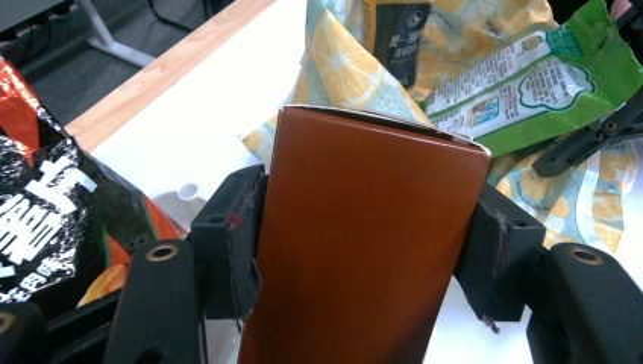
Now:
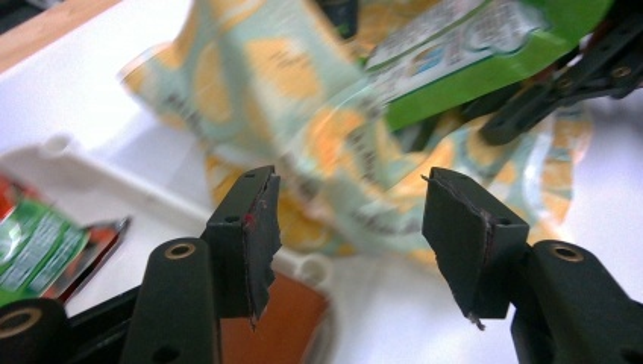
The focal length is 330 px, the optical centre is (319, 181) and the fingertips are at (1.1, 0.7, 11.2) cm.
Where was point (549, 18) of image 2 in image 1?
[596, 80]
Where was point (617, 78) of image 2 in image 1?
out of view
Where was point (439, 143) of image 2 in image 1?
[497, 184]
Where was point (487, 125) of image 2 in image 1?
[540, 163]
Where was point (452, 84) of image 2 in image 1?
[510, 133]
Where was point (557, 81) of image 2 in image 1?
[603, 123]
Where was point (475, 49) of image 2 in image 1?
[530, 105]
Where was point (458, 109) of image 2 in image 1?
[515, 152]
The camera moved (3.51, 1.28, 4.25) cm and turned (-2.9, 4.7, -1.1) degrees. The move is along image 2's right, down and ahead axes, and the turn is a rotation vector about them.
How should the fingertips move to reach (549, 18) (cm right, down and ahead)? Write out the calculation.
In image 1: (596, 80)
Lens distortion: small
Corrected for the turn = (596, 80) rotated by (2.9, -4.7, 1.1) degrees = (558, 73)
Shift in y = 73 − 18 = 55 px
Pixels from centre = 73 − 181 = -108 px
Depth = (focal length × move down − pixels from centre × move ahead) / shift = (330 × 1.28 − (-108) × 4.25) / 55 = (422.4 − (-459)) / 55 = 881.4 / 55 = 16.0 cm
Right of the camera ≈ 11.3 cm
Down from the camera ≈ -8.0 cm
Offset = (right, down, depth) − fingertips = (11.3, -8.0, 16.0) − (1.1, 0.7, 11.2) = (10.2, -8.7, 4.8) cm
Would closing now pinch that exact spot? no
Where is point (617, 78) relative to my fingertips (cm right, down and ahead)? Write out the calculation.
In image 1: out of view, so can't triangulate
Estimated depth ≈ 17.2 cm
Right of the camera ≈ 15.7 cm
Down from the camera ≈ -5.5 cm
Offset = (right, down, depth) − fingertips = (15.7, -5.5, 17.2) − (1.1, 0.7, 11.2) = (14.6, -6.2, 6.0) cm
Would closing now pinch that exact spot? no
